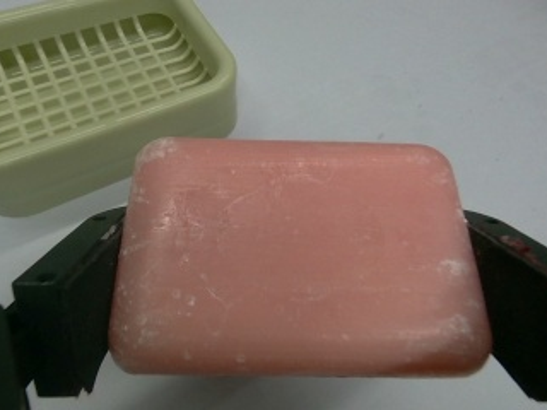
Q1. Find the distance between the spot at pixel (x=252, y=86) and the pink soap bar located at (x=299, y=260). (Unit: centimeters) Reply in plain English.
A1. The segment joining the spot at pixel (x=252, y=86) and the pink soap bar located at (x=299, y=260) has a length of 15.2 cm.

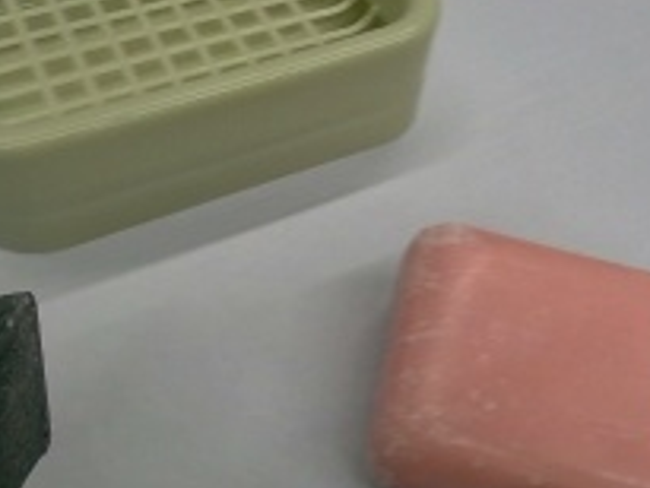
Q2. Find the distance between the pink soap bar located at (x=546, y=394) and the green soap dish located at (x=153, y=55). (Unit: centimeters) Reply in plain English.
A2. The segment joining the pink soap bar located at (x=546, y=394) and the green soap dish located at (x=153, y=55) has a length of 12.0 cm.

